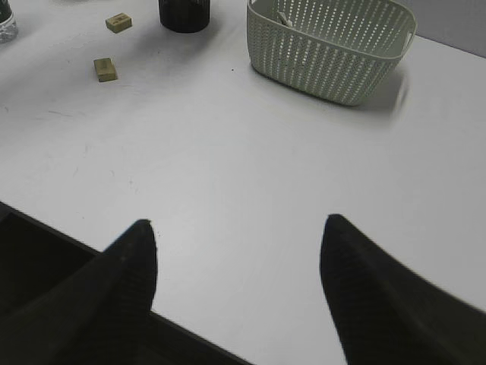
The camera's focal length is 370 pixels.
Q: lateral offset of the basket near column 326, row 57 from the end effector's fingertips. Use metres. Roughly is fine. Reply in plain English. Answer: To be in line with the basket near column 326, row 57, the fingertips should slide 0.11 m to the right.
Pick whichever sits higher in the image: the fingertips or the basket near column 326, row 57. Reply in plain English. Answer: The basket near column 326, row 57 is higher in the image.
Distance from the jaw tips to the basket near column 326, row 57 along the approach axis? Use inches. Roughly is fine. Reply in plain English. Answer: The basket near column 326, row 57 lies ahead of the gripper tips, along the gripper axis, by 14 in.
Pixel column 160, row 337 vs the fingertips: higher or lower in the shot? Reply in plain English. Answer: Pixel column 160, row 337 is lower in the shot.
